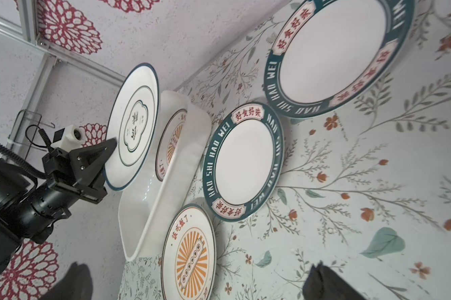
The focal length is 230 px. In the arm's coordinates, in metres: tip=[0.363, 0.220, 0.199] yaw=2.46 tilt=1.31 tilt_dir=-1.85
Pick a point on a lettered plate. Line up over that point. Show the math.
Lettered plate: at (339, 41)
Spot straight below the gripper: (391, 298)
Gap right in the image: about 0.058 m, after correcting for the viewing angle (in raw pixels, the point is left of the landing spot)
Gap up in the image: about 0.244 m
Image right, in the arm's axes = (cos(yaw), sin(yaw)) = (cos(2.46), sin(2.46)) = (-0.777, 0.630)
Image up, in the arm's axes = (-sin(yaw), cos(yaw)) = (-0.630, -0.777)
Move = gap right * image right + gap up * image up = 0.058 * (-0.777, 0.630) + 0.244 * (-0.630, -0.777) = (-0.199, -0.153) m
New position = tip + move = (0.363, 0.220) + (-0.199, -0.153) = (0.164, 0.067) m
Distance to move = sqrt((-0.199)^2 + (-0.153)^2) = 0.251 m
Lined up before the move (within 0.02 m)? 0.251 >= 0.02, so no
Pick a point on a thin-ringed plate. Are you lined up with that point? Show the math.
Thin-ringed plate: at (189, 254)
Spot straight below the gripper: (391, 298)
Gap right in the image: about -0.289 m
Gap up in the image: about 0.083 m
Image right, in the arm's axes = (cos(yaw), sin(yaw)) = (cos(2.46), sin(2.46)) = (-0.777, 0.630)
Image up, in the arm's axes = (-sin(yaw), cos(yaw)) = (-0.630, -0.777)
Move = gap right * image right + gap up * image up = -0.289 * (-0.777, 0.630) + 0.083 * (-0.630, -0.777) = (0.172, -0.247) m
New position = tip + move = (0.363, 0.220) + (0.172, -0.247) = (0.535, -0.027) m
Distance to move = sqrt(0.172^2 + (-0.247)^2) = 0.301 m
Lined up (within 0.02 m)? 0.301 >= 0.02, so no
